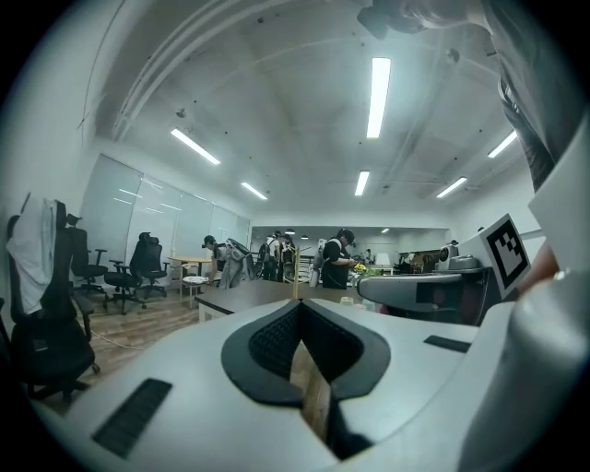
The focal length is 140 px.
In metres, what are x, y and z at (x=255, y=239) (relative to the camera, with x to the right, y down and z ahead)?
(-1.857, 0.295, 6.190)

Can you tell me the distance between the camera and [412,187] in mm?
3684

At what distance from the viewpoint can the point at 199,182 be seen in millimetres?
3306

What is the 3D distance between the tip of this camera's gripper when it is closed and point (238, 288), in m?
1.013

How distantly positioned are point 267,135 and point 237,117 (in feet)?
2.638

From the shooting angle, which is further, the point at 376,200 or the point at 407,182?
the point at 376,200

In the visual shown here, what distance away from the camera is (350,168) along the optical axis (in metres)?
3.753

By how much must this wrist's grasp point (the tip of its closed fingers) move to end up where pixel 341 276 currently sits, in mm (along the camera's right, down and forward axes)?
(601, 534, 1675)

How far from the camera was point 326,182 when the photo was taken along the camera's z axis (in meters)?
4.701

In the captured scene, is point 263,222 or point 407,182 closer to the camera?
point 407,182

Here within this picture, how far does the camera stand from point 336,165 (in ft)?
12.329

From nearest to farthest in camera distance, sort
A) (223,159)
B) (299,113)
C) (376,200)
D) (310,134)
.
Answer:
(299,113) → (310,134) → (223,159) → (376,200)

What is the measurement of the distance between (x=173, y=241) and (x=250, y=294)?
3239 millimetres

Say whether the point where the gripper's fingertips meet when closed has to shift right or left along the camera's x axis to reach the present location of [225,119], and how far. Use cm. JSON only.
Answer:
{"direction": "left", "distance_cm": 155.5}

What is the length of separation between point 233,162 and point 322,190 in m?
3.180

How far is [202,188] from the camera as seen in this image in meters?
3.410

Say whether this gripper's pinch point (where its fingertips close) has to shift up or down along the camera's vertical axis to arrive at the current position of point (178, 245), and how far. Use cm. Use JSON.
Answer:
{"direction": "down", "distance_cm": 26.7}

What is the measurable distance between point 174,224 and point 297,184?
4107mm

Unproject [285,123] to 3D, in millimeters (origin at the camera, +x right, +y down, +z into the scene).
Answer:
(-241, -2346, 2540)

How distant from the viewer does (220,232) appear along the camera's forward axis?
4147 millimetres

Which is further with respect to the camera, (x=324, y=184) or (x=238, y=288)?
(x=324, y=184)

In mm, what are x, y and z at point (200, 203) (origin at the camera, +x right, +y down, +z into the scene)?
(-2694, -830, 3410)

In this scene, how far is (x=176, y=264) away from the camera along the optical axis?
251.6 centimetres

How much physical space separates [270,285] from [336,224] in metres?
4.186

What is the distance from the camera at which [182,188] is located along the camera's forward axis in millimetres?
2860

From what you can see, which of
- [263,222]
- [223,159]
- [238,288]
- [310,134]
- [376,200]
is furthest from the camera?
[263,222]

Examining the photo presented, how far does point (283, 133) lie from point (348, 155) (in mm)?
1762
